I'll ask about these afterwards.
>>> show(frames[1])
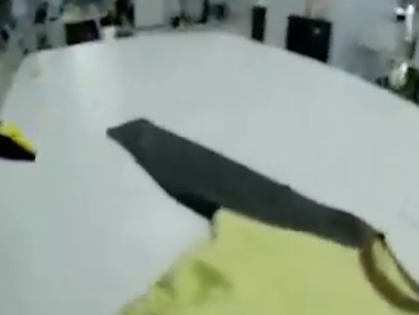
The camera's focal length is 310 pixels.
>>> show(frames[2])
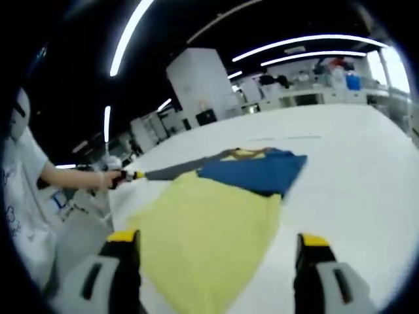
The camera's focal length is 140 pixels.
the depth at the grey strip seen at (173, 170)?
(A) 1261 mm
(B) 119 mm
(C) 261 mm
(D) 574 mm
D

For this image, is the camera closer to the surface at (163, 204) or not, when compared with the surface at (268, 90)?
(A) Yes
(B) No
A

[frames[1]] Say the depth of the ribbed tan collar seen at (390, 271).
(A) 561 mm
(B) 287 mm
B

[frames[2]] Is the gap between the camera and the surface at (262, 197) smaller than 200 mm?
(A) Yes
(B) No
B

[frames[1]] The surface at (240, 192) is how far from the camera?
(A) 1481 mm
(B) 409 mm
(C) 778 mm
B

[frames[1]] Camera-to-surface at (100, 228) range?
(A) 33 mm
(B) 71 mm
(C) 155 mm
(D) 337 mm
D

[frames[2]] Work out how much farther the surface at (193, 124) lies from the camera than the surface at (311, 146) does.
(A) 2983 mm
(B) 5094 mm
A

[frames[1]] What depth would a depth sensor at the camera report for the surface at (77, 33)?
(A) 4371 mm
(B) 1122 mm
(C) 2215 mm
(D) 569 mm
A

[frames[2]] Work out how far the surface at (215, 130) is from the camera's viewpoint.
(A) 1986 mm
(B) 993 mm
B

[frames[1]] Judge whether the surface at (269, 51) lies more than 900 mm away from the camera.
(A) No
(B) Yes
B

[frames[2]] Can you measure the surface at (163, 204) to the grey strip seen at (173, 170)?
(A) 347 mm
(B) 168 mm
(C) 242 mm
C

